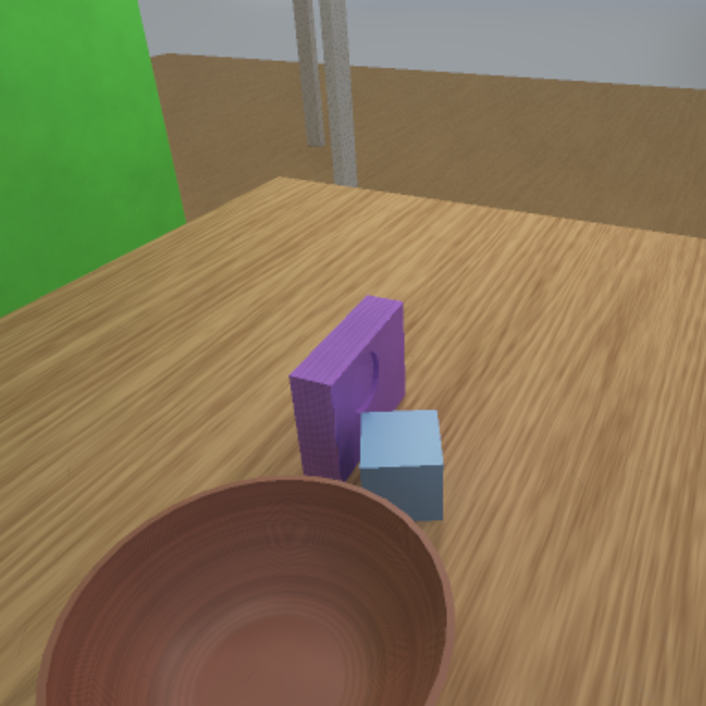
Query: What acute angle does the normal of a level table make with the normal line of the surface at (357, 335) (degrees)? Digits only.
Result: 1
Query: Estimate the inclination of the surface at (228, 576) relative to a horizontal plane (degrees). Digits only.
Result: 44
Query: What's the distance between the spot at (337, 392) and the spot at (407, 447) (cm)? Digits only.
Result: 4.4
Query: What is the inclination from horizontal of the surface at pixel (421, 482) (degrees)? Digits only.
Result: 90
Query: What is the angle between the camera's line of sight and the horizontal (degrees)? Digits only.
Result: 33
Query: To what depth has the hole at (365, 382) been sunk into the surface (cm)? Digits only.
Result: 0.4
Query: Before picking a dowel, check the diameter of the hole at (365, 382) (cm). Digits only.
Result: 3.4
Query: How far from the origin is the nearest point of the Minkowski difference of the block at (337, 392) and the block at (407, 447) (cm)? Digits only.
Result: 0.5
